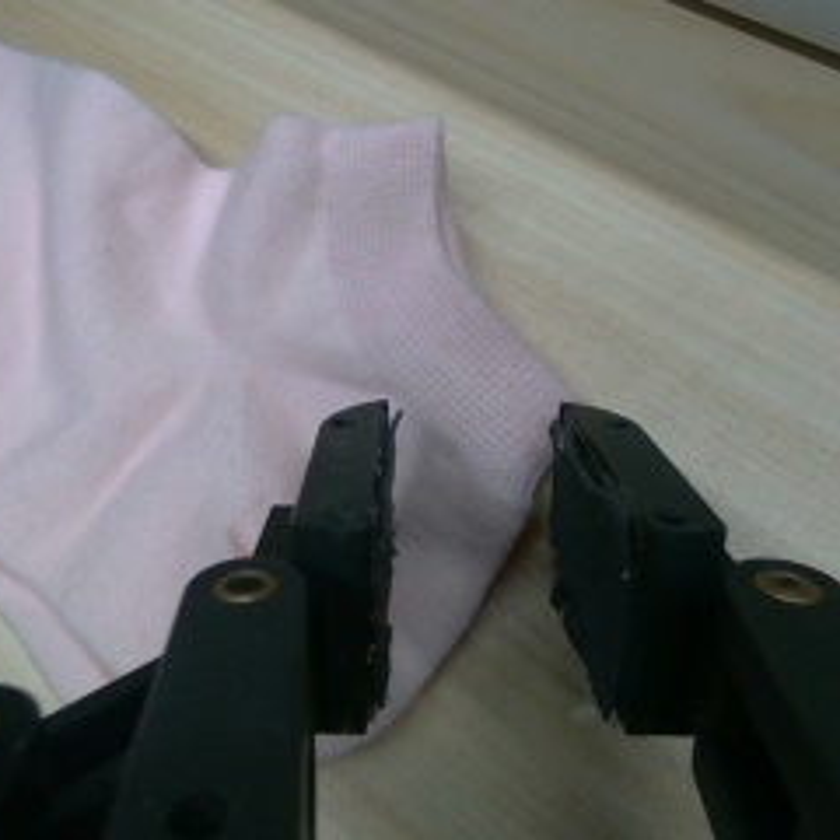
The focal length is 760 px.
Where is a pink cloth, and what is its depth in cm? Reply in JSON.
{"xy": [57, 323], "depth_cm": 11.5}
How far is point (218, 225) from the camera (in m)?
0.116
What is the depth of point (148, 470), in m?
0.100
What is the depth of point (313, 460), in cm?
8.0
